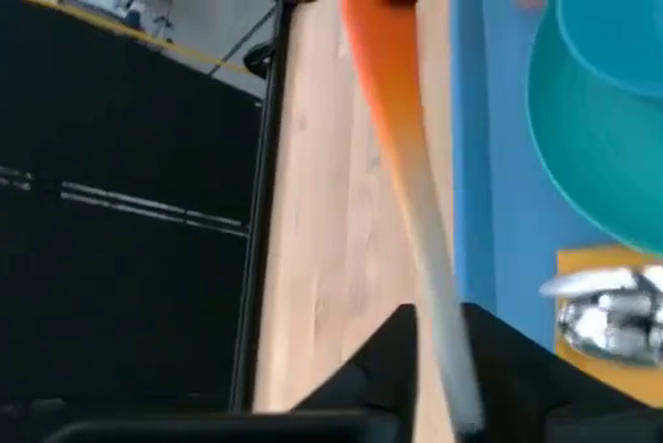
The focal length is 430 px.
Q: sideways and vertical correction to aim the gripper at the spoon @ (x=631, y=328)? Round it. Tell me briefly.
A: Just 11 centimetres to the right and 6 centimetres down.
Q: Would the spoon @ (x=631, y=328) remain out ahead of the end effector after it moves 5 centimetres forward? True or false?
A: true
